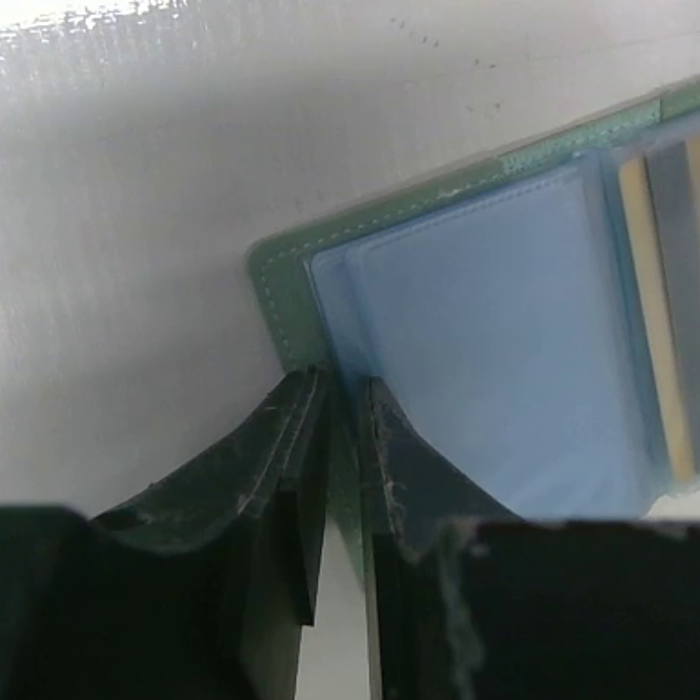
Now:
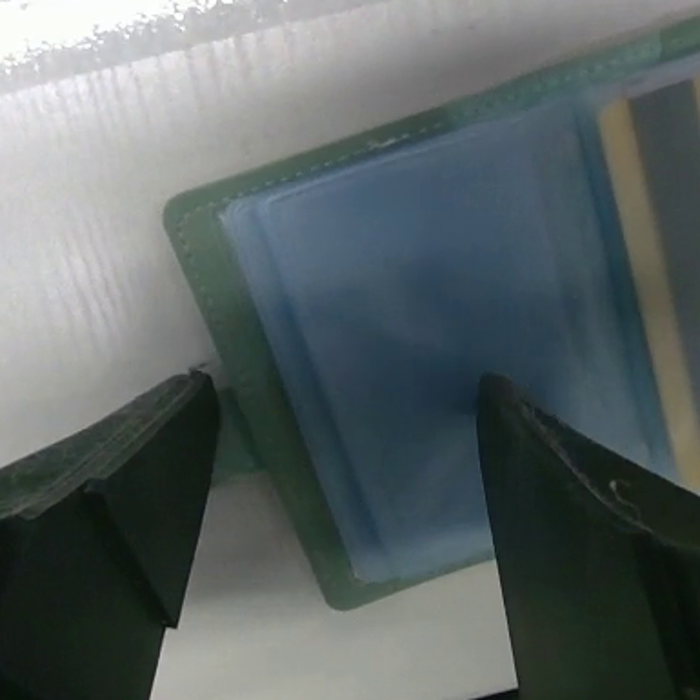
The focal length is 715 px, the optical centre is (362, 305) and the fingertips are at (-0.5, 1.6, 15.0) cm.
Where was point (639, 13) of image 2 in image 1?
[642, 86]
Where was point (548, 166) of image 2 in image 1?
[581, 214]
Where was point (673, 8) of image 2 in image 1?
[664, 83]
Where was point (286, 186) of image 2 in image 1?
[373, 235]
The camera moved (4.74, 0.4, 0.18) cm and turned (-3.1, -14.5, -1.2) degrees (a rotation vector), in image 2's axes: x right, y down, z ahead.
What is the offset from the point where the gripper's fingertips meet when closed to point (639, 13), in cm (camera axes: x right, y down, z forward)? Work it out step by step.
Match in image 1: (642, 86)
Lens distortion: small
Without the rotation = (642, 86) rotated by (3.1, 14.5, 1.2) degrees = (894, 15)
Shift in x = 894 - 639 = 255 px
Pixels from centre = 894 - 362 = 532 px
Depth = (focal length * move right - pixels from centre * move ahead) / shift = (715 * 4.74 - 532 * 0.18) / 255 = (3389.1 - 95.76) / 255 = 3293.34 / 255 = 12.9 cm
Right of the camera = (x - centre x) * depth / focal length = (639 - 362) * 12.9 / 715 = 5.0 cm
Down from the camera = (y - centre y) * depth / focal length = (13 - 305) * 12.9 / 715 = -5.3 cm
Offset = (right, down, depth) - fingertips = (5.0, -5.3, 12.9) - (-0.5, 1.6, 15.0) = (5.5, -6.9, -2.1) cm
Between the fingers? no
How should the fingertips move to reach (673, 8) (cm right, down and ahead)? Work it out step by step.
Match in image 1: (664, 83)
Lens distortion: small
Without the rotation = (664, 83) rotated by (3.1, 14.5, 1.2) degrees = (925, 9)
Shift in x = 925 - 673 = 252 px
Pixels from centre = 925 - 362 = 563 px
Depth = (focal length * move right - pixels from centre * move ahead) / shift = (715 * 4.74 - 563 * 0.18) / 252 = (3389.1 - 101.34) / 252 = 3287.76 / 252 = 13.0 cm
Right of the camera = (x - centre x) * depth / focal length = (673 - 362) * 13.0 / 715 = 5.7 cm
Down from the camera = (y - centre y) * depth / focal length = (8 - 305) * 13.0 / 715 = -5.4 cm
Offset = (right, down, depth) - fingertips = (5.7, -5.4, 13.0) - (-0.5, 1.6, 15.0) = (6.2, -7.0, -2.0) cm
Between the fingers? no
